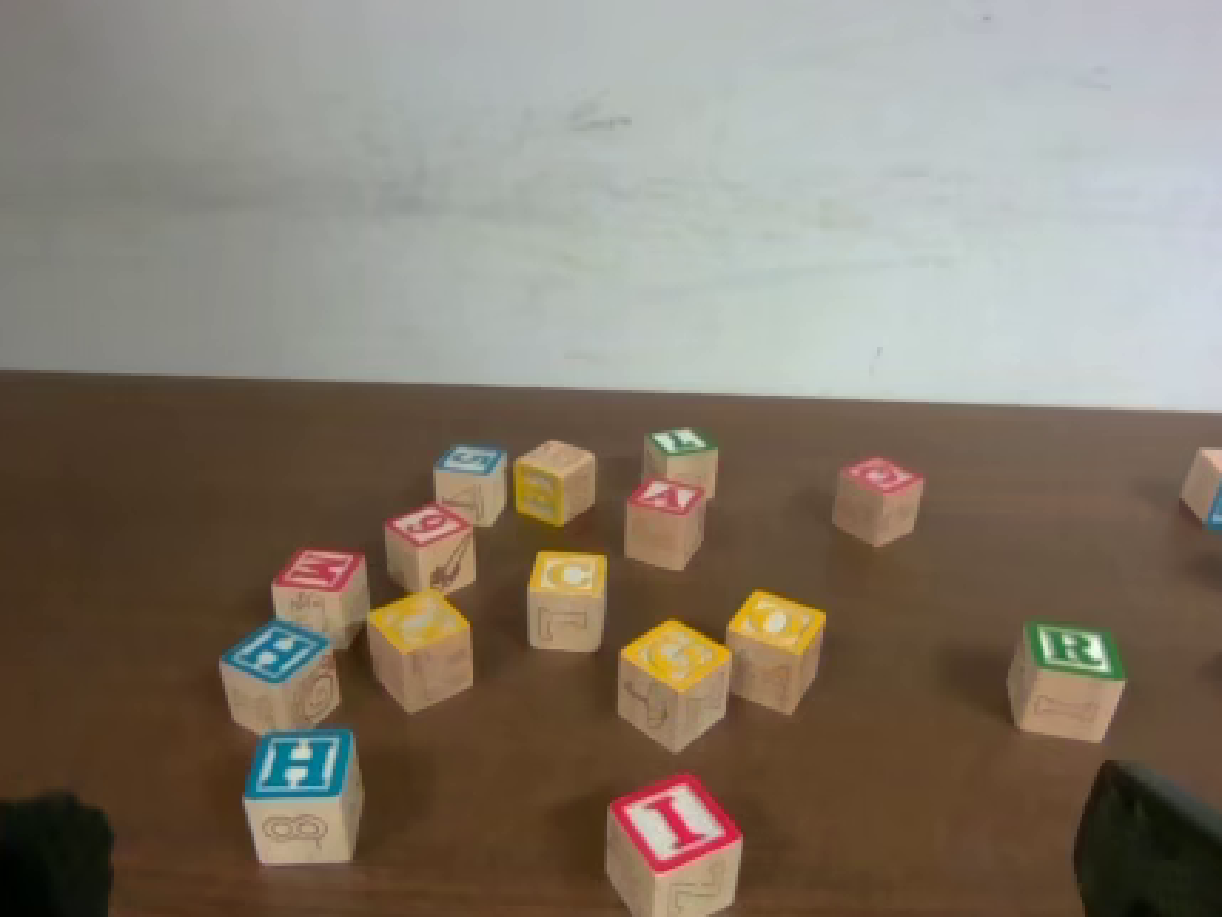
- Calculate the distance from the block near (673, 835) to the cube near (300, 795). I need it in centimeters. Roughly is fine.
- Approximately 11 centimeters.
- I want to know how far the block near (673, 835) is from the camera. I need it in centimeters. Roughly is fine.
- Approximately 27 centimeters.
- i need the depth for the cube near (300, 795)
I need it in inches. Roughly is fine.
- Approximately 11 inches.
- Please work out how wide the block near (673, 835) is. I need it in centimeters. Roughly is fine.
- Approximately 4 centimeters.
